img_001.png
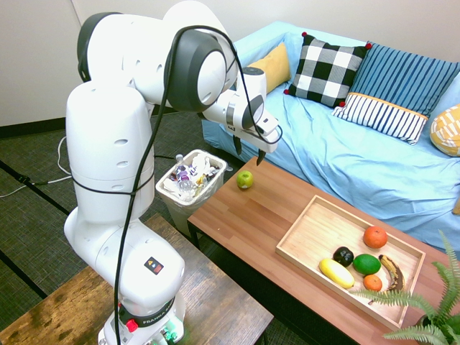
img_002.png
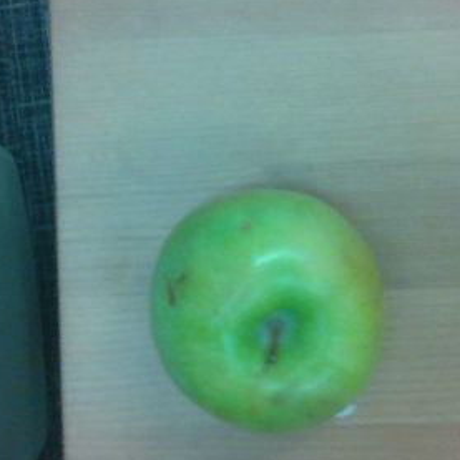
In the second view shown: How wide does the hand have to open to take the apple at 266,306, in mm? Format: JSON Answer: {"estimate_mm": 66}
